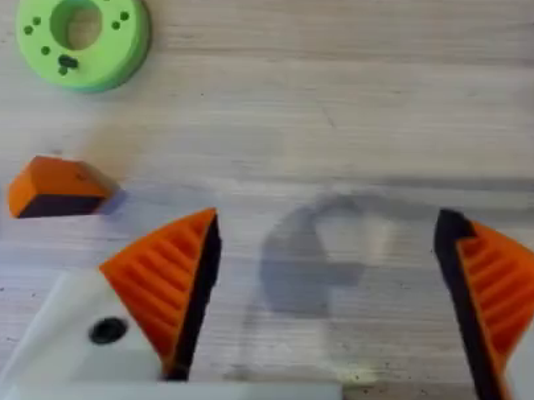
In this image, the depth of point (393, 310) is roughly 34 cm.
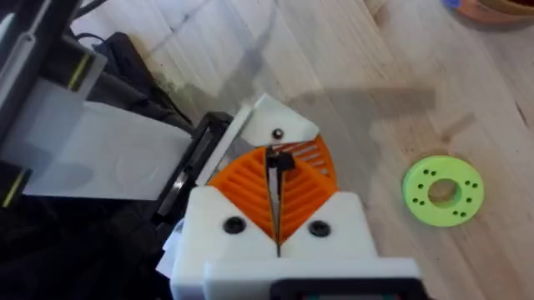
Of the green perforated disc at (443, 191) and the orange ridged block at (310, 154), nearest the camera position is the orange ridged block.
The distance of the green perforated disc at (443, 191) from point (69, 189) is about 40 cm.
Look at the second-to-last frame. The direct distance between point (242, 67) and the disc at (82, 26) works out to 12 cm.
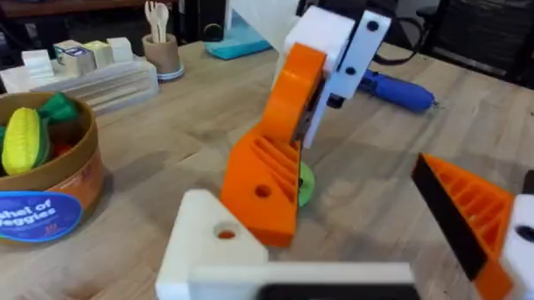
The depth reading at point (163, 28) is 58 cm.
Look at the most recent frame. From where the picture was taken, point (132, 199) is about 36 cm away.
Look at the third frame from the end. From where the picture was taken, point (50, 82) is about 38 cm away.
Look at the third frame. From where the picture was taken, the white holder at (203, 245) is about 10 cm away.
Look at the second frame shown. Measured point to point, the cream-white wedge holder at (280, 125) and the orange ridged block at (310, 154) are 4 cm apart.
